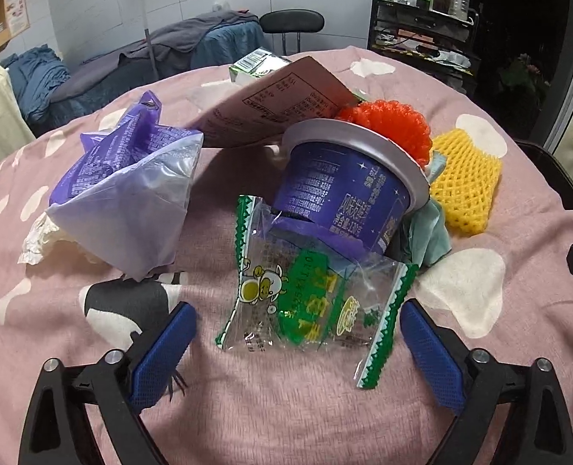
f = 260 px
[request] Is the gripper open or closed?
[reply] It is open.
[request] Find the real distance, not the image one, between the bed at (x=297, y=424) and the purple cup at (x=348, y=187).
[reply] 10.5 cm
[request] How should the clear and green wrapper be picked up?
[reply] Pinch it gently; it's thin and flexible.
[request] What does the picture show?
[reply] A gripper reaches toward a pile of used packaging, including a clear and green wrapper, a purple tub and a purple wrapper, on pink patterned fabric.
